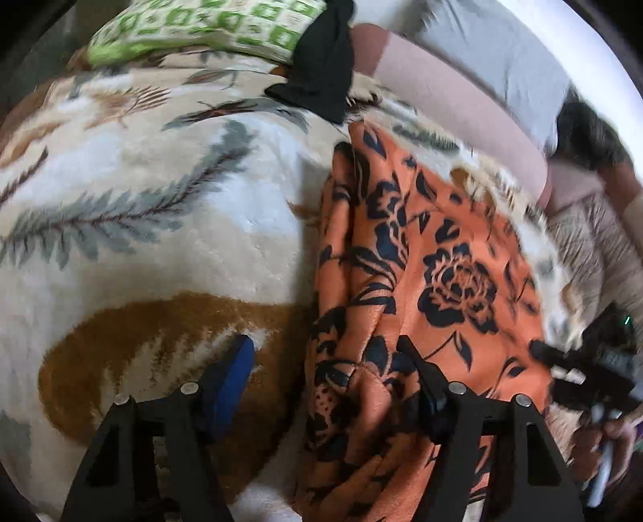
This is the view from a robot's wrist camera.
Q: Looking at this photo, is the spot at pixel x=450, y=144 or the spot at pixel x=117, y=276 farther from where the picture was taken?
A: the spot at pixel x=450, y=144
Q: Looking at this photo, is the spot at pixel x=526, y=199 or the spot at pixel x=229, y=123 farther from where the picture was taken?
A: the spot at pixel x=526, y=199
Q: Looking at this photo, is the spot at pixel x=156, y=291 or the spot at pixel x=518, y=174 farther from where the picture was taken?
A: the spot at pixel x=518, y=174
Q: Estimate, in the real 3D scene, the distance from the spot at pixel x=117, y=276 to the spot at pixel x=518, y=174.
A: ~0.835 metres
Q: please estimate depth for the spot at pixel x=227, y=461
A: ~0.081 metres
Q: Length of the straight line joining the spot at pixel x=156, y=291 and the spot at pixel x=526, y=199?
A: ~0.837 metres
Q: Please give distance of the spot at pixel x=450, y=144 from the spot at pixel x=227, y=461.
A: ~0.587 metres
